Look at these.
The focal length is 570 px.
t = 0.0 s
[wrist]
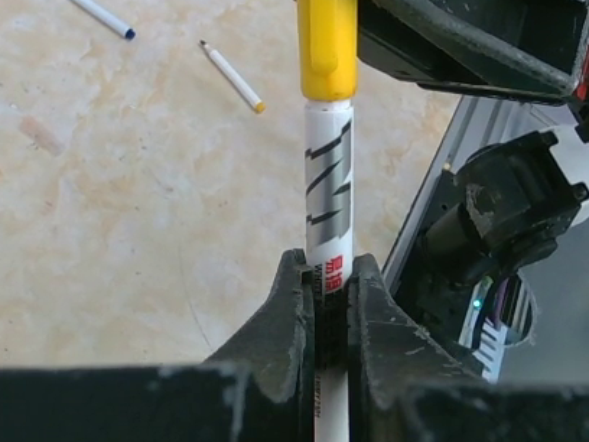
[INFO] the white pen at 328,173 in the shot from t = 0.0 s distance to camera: 11.1 centimetres.
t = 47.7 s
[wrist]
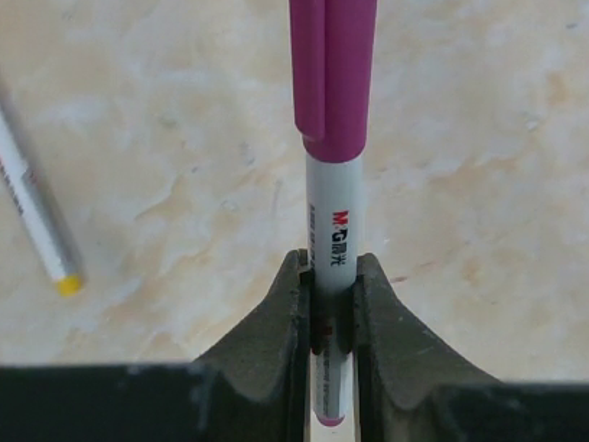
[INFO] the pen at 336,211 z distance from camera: 10.0 centimetres.
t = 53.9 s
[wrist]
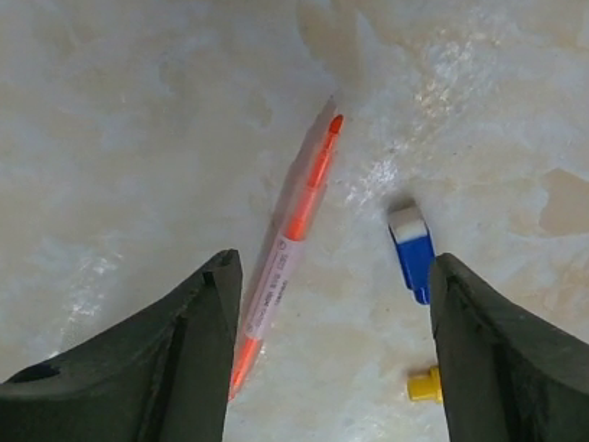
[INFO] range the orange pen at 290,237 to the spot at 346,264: 2.6 centimetres.
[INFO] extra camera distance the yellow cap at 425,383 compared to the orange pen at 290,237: 4.4 centimetres.
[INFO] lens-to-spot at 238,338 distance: 22.9 centimetres.
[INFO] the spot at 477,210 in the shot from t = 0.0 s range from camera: 41.0 centimetres.
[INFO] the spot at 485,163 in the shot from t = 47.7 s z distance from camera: 29.2 centimetres.
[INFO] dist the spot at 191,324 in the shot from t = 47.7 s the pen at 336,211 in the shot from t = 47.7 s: 17.8 centimetres.
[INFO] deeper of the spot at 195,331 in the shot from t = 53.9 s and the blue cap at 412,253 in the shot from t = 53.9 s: The blue cap at 412,253 in the shot from t = 53.9 s.
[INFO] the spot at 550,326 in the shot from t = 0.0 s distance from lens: 52.8 centimetres.
